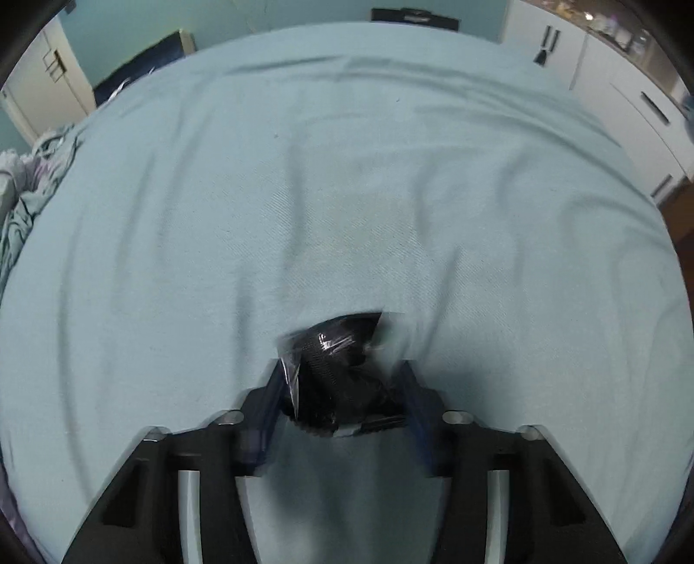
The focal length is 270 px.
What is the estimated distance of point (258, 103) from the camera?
0.212 metres

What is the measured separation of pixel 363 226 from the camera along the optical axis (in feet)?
0.510

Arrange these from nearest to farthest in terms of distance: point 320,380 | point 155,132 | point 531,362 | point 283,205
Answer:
point 320,380 < point 531,362 < point 283,205 < point 155,132

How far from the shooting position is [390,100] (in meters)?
0.205

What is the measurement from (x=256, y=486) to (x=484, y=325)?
15.1 cm

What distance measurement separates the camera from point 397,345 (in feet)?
0.433

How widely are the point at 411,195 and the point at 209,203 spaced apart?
14.1cm

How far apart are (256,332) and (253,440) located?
73mm

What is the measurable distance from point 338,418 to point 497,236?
0.478 ft

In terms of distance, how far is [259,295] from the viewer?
0.143 m

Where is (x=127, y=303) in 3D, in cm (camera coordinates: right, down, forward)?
(-15.4, 0.5, 14.4)

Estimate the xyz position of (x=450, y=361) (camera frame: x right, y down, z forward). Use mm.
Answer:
(55, 34, 129)

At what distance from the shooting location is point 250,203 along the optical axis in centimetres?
16.5

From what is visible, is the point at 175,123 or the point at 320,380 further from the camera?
the point at 175,123

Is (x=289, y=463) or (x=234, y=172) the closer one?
(x=289, y=463)

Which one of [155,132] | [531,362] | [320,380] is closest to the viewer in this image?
[320,380]

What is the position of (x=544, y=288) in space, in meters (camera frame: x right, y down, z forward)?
(0.130, -0.005, 0.140)

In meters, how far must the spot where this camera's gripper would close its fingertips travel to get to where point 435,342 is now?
0.048

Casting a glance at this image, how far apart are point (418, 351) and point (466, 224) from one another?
0.088 m

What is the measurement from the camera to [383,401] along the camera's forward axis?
101mm

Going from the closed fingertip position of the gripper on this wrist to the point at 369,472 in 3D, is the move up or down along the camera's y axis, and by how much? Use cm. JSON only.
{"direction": "down", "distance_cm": 5.2}

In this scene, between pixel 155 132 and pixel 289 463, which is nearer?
pixel 289 463

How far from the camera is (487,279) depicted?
14.3cm

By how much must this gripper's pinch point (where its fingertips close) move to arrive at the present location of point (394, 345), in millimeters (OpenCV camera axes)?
(26, -10, 2)

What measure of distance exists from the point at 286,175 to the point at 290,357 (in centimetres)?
12.9

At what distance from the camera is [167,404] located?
0.402 ft

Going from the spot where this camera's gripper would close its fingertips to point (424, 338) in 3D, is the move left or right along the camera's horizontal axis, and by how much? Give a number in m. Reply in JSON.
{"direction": "right", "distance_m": 0.041}
